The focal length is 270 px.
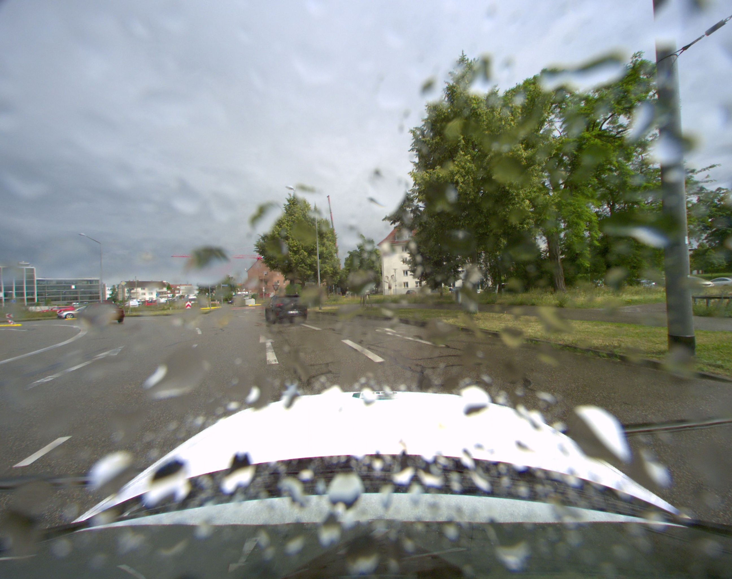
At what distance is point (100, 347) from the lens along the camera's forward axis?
889cm

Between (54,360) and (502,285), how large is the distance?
115ft

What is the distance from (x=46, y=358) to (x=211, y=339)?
394 cm

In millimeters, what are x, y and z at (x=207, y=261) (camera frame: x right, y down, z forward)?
(-18519, -2968, 30926)

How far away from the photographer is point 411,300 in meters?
26.6

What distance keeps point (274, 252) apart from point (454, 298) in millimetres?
16846

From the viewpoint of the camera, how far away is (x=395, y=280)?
6261 cm

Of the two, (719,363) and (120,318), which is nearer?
(719,363)

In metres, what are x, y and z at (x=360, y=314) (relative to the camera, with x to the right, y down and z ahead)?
(-0.70, 1.67, 17.45)

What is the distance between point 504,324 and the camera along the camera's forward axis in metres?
9.69

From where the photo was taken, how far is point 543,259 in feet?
88.3

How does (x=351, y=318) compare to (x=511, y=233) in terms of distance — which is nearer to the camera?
(x=511, y=233)

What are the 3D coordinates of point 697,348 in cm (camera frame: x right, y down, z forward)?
(673, 123, 565)

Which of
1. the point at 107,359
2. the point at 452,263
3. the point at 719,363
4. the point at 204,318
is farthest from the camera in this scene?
the point at 204,318

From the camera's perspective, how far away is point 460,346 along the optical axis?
7118 millimetres

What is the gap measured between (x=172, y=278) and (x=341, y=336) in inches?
1128

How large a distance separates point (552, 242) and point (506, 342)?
49.2 feet

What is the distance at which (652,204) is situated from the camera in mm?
21186

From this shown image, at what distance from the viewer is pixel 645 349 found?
5.67 metres

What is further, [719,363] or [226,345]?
[226,345]

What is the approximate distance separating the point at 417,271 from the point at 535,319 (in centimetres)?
1737

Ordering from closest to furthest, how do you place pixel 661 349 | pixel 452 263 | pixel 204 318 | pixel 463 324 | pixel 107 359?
pixel 661 349 → pixel 107 359 → pixel 463 324 → pixel 452 263 → pixel 204 318

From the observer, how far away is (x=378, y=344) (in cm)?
785
